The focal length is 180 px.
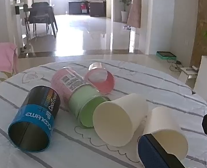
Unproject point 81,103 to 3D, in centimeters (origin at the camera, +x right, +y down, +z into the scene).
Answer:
(-3.7, 3.3, 29.3)

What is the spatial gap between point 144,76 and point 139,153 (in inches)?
16.57

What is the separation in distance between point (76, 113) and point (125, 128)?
0.09 meters

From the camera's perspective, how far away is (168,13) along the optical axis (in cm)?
274.2

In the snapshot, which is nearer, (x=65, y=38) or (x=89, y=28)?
(x=65, y=38)

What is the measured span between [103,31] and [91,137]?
4194 mm

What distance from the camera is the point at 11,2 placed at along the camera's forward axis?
2.27 metres

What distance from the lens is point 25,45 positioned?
3164mm

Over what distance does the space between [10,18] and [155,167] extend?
2.82 meters

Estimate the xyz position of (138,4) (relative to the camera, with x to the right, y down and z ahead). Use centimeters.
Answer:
(69.8, -142.9, 297.9)

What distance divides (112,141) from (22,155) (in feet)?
0.47

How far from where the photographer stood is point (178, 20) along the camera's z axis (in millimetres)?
2678

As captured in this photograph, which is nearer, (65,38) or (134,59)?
(134,59)

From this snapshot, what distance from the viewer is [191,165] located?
0.791 ft

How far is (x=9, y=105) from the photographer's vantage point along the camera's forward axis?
1.120ft

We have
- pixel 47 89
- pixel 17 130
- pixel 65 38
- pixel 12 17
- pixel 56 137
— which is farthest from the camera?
pixel 65 38

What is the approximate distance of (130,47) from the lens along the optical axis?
11.596ft

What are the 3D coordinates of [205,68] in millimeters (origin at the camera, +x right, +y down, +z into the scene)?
(1133, -164, 1703)

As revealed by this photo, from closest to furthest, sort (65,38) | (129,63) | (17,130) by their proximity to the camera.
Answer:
1. (17,130)
2. (129,63)
3. (65,38)

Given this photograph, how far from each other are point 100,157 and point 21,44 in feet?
10.31

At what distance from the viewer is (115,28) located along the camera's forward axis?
14.673 ft

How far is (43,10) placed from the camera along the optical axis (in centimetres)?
360.2

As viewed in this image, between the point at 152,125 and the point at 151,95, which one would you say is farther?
the point at 151,95
